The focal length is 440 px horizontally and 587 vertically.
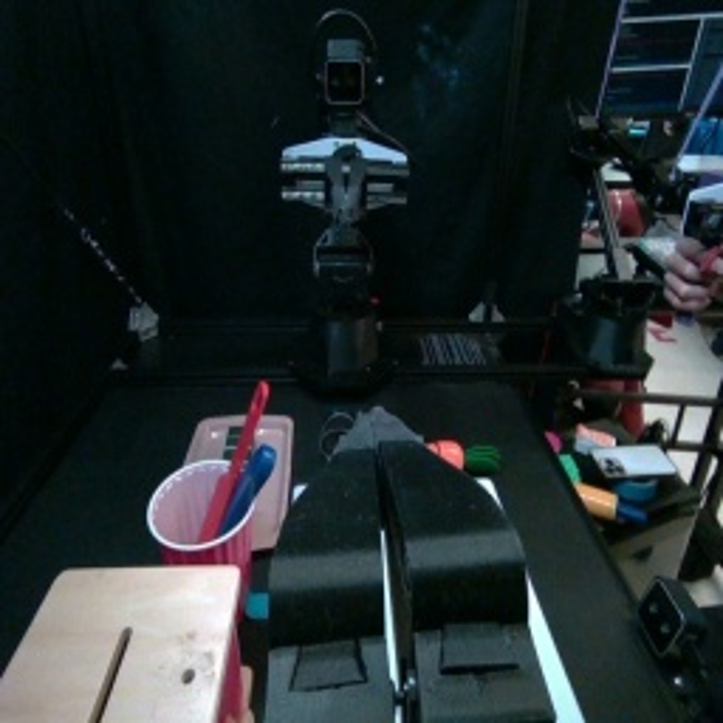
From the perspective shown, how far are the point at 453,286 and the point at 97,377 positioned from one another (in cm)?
69.3

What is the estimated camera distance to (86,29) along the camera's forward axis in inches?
28.45

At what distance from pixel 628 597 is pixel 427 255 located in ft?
1.94

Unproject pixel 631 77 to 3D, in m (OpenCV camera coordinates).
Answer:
(1.649, -1.340, 2.640)

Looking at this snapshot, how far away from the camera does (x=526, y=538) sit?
51.6cm

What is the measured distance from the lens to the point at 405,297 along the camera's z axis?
937 millimetres

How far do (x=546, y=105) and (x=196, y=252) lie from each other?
28.32 inches

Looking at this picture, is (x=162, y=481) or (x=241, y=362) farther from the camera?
(x=241, y=362)

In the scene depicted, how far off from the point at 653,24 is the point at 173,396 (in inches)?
123.58

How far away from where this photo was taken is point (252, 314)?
942 mm

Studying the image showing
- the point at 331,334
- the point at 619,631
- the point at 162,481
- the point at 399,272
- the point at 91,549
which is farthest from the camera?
the point at 399,272

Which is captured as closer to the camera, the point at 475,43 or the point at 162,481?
the point at 162,481

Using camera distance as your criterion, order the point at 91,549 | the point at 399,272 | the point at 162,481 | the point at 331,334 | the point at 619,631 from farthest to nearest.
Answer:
1. the point at 399,272
2. the point at 331,334
3. the point at 162,481
4. the point at 91,549
5. the point at 619,631

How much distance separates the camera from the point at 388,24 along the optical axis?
76.3cm

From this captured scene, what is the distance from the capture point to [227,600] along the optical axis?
32.8 centimetres

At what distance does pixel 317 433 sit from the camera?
0.66 metres

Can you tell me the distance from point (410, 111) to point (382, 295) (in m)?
0.28

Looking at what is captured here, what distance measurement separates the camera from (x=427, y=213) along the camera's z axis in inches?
34.47

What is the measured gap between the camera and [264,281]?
91.7 centimetres

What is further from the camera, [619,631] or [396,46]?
[396,46]

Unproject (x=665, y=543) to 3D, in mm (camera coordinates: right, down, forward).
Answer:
(552, 238, 785)

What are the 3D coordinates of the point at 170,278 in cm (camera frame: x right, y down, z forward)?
(-40.3, -14.4, 91.5)

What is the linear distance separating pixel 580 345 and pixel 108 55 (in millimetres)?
943
